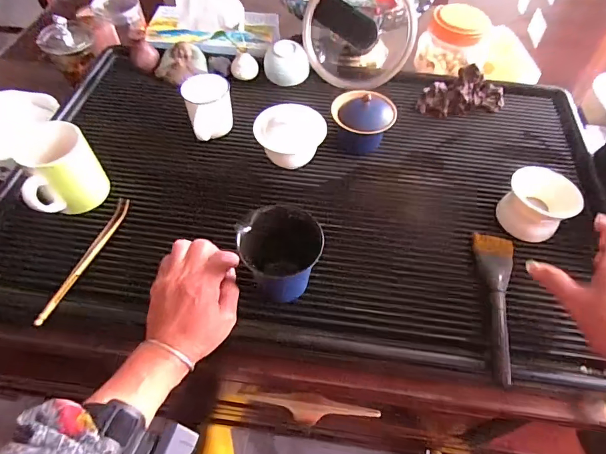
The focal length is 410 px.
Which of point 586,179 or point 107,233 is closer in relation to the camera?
point 107,233

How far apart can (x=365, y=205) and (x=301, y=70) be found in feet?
0.797

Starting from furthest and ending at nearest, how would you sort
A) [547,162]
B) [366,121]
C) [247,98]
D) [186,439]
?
[247,98] → [547,162] → [366,121] → [186,439]

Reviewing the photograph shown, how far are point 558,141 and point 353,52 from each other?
399 millimetres

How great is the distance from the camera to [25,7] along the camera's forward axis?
1.535 meters

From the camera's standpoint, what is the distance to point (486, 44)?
68.5cm

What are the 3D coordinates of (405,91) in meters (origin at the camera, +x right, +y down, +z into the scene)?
(0.163, -0.217, 0.648)

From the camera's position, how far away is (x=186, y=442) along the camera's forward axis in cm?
34.1

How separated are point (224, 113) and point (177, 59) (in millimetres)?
152

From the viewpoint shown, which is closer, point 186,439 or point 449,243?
point 186,439

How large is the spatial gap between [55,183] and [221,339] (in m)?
0.262

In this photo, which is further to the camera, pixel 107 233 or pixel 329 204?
pixel 329 204

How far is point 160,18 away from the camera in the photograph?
73.6 cm

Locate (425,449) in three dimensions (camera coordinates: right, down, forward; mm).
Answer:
(216, 394, 719)

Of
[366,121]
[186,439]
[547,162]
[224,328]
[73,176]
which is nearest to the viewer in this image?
[186,439]

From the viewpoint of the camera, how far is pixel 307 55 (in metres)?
0.652

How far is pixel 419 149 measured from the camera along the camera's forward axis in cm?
61.7

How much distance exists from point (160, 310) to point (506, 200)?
42.4 cm

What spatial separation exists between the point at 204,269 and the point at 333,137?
0.312 metres

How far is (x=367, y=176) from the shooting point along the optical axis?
0.636 metres

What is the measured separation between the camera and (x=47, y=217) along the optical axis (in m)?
0.568

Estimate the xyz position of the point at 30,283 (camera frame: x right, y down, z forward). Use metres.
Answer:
(-0.361, 0.075, 0.539)

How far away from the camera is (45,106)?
642 mm
